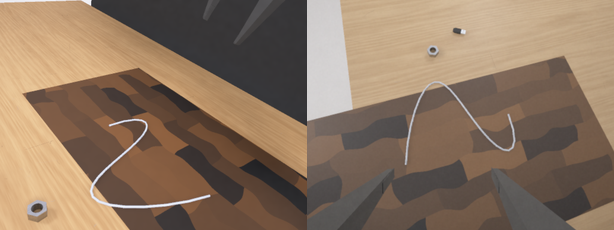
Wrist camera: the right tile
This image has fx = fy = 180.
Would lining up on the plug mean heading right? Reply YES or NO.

YES

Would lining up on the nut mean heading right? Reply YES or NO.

NO

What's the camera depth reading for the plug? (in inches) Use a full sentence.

The distance from the camera to the plug comes out to 18.6 inches.

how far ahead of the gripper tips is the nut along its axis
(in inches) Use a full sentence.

Depth-wise, along the approach, the nut lies in front of the fingers by 12.7 inches.

